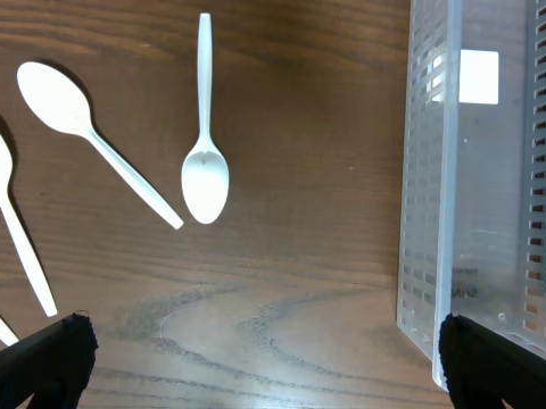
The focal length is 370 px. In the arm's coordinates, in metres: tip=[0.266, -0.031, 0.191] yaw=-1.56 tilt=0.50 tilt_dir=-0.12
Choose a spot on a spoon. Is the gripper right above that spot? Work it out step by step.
Spoon: at (57, 101)
Spot straight below the gripper: (243, 258)
Gap right in the picture ~ -0.147 m
Gap up in the picture ~ 0.122 m
Picture right, in the arm's axes = (cos(yaw), sin(yaw)) = (cos(-1.56), sin(-1.56)) = (0.011, -1.000)
Picture up, in the arm's axes = (-sin(yaw), cos(yaw)) = (1.000, 0.011)
Move = gap right * picture right + gap up * picture up = -0.147 * (0.011, -1.000) + 0.122 * (1.000, 0.011) = (0.120, 0.148) m
New position = tip + move = (0.266, -0.031) + (0.120, 0.148) = (0.386, 0.117) m
Distance to move = sqrt(0.120**2 + 0.148**2) = 0.191 m
Lined up (within 0.02 m)? 0.191 >= 0.02, so no
